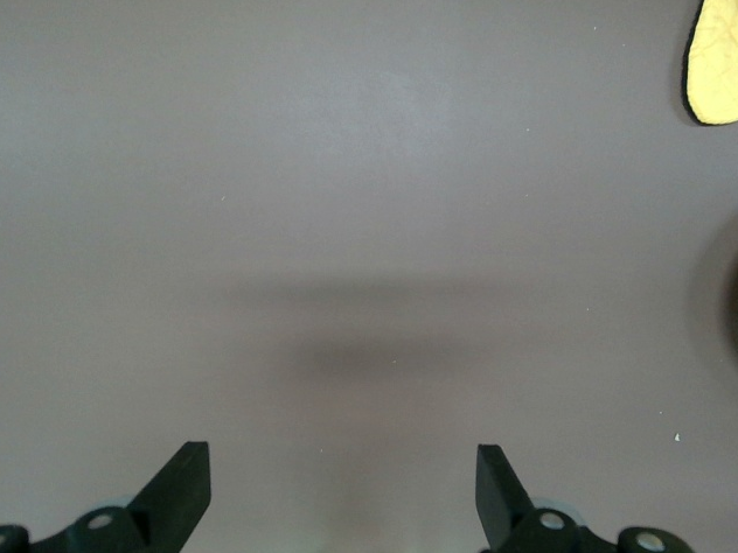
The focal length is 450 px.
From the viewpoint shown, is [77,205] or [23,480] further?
[23,480]

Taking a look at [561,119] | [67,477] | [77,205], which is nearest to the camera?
[561,119]

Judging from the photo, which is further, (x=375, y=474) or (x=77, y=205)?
(x=375, y=474)

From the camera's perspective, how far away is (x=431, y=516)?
0.63 metres

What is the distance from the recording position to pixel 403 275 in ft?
1.84

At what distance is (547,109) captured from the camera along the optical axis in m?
0.52

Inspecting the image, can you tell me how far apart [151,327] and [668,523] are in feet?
2.49

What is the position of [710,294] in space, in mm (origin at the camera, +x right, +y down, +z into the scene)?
(427, 23, 556)

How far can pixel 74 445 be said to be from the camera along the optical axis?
0.62 meters

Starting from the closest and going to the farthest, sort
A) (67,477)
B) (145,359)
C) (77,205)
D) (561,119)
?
1. (561,119)
2. (77,205)
3. (145,359)
4. (67,477)

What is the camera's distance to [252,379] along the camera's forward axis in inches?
23.47

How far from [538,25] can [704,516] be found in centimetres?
68.5

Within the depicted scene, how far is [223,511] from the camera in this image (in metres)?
0.64

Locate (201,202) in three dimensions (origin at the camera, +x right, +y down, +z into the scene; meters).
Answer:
(-0.204, -0.090, 0.554)

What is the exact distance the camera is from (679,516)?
61.8 cm

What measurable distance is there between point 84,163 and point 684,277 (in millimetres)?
751

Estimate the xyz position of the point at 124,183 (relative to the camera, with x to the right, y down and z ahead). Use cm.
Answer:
(-29.9, -11.3, 55.4)

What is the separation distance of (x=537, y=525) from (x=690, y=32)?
60.9 centimetres

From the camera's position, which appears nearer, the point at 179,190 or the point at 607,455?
the point at 179,190

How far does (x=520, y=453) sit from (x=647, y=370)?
0.650ft

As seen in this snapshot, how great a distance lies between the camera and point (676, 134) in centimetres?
52.1

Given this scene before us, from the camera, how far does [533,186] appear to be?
1.765 feet

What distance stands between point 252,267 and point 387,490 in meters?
0.36
